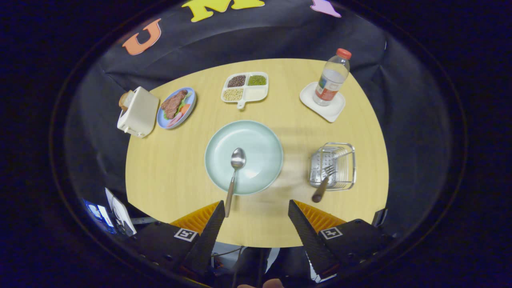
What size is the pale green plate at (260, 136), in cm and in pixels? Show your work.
Physical span ≈ 20.2 cm
Edges: (204, 158), (283, 158)
Span in pixels = 283 − 204 = 79 px
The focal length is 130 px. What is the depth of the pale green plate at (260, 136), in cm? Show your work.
Distance from the camera = focal length × physical span ÷ span in pixels = 130 × 20.2 ÷ 79 = 33.2 cm
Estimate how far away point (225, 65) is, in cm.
47.9
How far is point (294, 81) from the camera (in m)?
0.396
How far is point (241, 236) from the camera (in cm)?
25.5
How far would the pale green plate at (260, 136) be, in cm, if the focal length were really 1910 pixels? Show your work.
Distance from the camera = focal length × physical span ÷ span in pixels = 1910 × 20.2 ÷ 79 = 488.4 cm
